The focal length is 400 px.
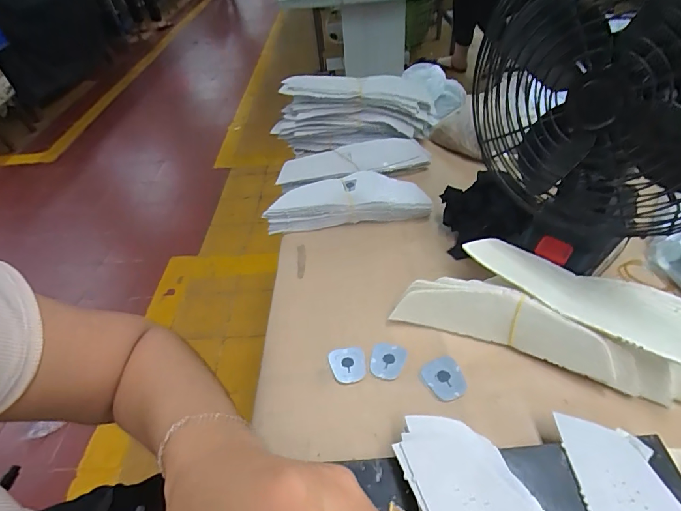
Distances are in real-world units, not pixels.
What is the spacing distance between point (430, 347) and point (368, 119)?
0.369 m

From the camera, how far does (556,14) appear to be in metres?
0.273

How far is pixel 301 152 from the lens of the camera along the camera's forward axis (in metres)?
0.665

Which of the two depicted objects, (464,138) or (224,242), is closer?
(464,138)

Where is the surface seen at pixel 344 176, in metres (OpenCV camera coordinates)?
(0.005, -0.105, 0.536)

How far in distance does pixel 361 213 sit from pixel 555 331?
9.90 inches

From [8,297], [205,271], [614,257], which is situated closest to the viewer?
[8,297]

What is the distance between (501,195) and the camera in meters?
0.461

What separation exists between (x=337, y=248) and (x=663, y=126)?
32.7cm

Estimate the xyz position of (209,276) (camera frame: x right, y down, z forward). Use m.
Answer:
(-0.496, 0.080, 1.526)

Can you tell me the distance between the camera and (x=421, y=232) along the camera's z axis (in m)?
0.502

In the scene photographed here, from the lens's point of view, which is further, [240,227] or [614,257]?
[240,227]

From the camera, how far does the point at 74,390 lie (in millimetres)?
272

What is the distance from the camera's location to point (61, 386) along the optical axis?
0.268 m

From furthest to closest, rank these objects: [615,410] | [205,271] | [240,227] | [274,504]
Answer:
[240,227] → [205,271] → [615,410] → [274,504]

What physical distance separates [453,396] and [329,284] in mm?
179

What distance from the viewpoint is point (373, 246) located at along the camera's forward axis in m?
0.488

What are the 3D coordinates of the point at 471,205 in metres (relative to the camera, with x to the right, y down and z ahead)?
(0.155, -0.059, 0.478)

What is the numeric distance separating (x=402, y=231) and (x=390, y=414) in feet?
0.754

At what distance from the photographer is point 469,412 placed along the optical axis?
1.109 ft

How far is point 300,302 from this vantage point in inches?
17.42

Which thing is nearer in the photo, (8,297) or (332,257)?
(8,297)

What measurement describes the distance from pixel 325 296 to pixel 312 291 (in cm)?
1.6
